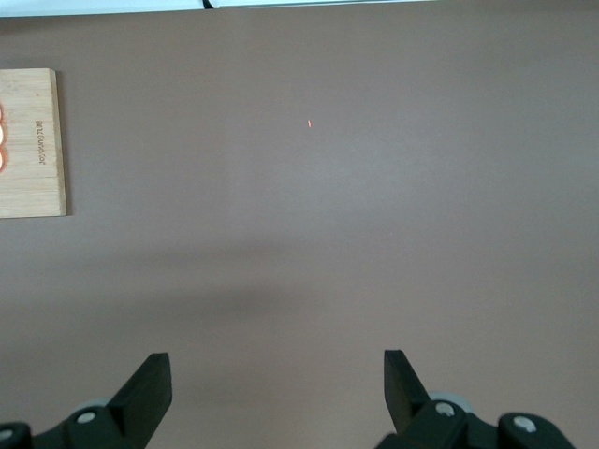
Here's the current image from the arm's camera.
Operator: What depth does the camera see the surface at x=485, y=188 at, in metres? Number only.
Robot: 0.614
Operator: Range to the surface at x=477, y=323, in metres? Number only.
Robot: 0.627
Operator: How far back from the lens is the surface at x=211, y=394, in metres? Number only.
Robot: 0.627
